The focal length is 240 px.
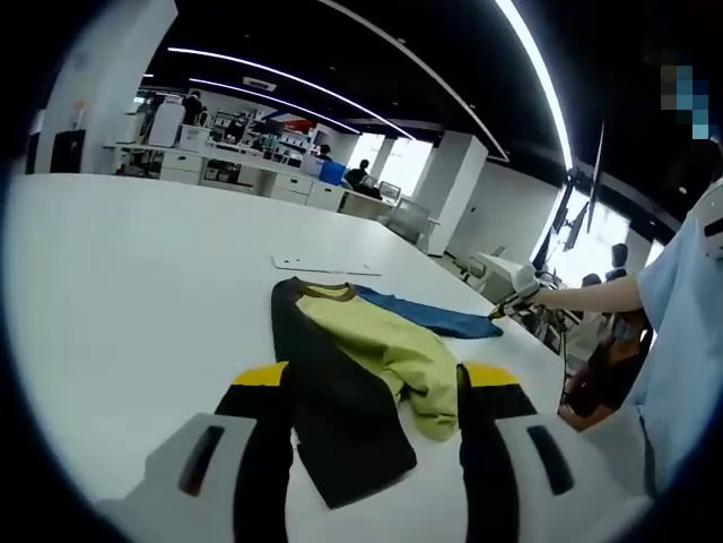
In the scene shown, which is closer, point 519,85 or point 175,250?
point 175,250

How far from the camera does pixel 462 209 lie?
452.4 cm

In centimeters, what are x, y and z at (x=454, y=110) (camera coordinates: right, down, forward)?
(141.3, -268.0, 331.5)

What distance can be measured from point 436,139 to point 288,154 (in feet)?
11.609

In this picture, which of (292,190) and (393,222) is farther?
(393,222)

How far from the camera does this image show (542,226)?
12.586ft

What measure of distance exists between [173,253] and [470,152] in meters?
4.698

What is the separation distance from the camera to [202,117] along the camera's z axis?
12.242 feet

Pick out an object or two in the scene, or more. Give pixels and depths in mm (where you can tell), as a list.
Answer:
- white table (137, 272)
- flat white template sheet (324, 267): 552 mm
- light blue shirt (678, 341)

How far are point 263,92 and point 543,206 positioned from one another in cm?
715.9

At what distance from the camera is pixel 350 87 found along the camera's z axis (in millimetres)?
3837

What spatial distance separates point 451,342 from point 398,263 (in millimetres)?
391

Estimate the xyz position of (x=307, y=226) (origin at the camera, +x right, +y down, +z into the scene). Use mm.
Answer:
(-221, -131, 782)

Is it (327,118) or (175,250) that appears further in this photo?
(327,118)

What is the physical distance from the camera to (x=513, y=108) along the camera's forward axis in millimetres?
2378

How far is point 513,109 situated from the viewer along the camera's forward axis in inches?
94.86

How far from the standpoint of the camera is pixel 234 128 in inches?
165.13

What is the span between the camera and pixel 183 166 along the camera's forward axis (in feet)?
4.679
